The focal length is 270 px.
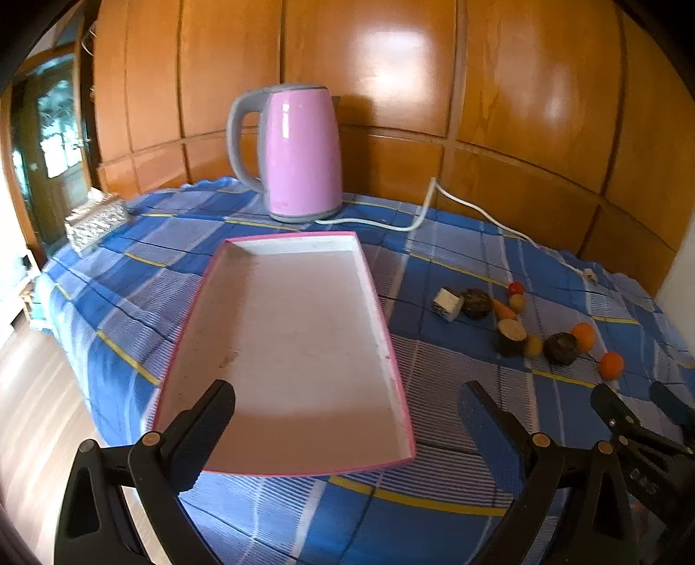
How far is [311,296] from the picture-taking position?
29.7 cm

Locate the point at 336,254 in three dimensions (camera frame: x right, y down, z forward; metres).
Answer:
(-0.011, -0.065, 0.361)

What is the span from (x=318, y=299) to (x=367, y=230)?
0.598ft

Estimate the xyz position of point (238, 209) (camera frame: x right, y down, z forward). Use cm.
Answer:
(-22.1, -19.3, 50.2)

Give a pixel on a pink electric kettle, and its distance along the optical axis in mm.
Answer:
(300, 152), 367 mm

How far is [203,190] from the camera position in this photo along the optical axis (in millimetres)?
634

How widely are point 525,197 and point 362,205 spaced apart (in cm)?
35.4

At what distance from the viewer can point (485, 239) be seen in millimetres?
438

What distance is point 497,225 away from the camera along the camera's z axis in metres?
0.461

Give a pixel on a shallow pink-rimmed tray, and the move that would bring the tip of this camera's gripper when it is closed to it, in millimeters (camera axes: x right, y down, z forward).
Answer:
[378,322], offset (31, -16, 108)

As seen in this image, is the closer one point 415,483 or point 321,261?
point 415,483

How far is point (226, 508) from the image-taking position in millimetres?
148

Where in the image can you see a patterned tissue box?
(96, 219)

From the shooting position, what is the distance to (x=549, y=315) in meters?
0.301

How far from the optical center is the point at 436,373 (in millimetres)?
230

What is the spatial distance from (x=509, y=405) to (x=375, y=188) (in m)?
0.503

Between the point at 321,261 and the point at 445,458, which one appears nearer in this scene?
the point at 445,458

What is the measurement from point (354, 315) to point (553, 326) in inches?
10.98

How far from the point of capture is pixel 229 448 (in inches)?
6.49

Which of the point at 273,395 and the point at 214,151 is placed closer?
the point at 273,395
